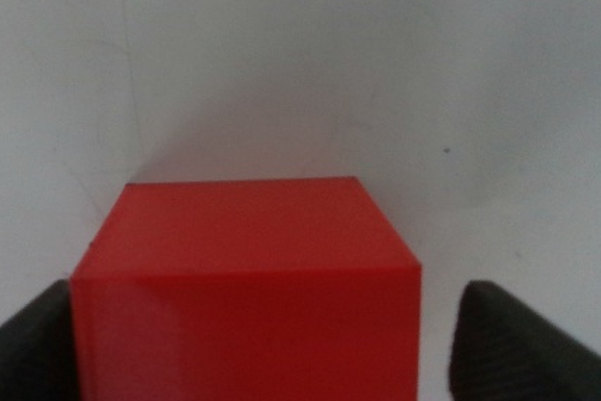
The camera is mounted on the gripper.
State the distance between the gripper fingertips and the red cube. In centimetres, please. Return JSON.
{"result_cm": 3.7}
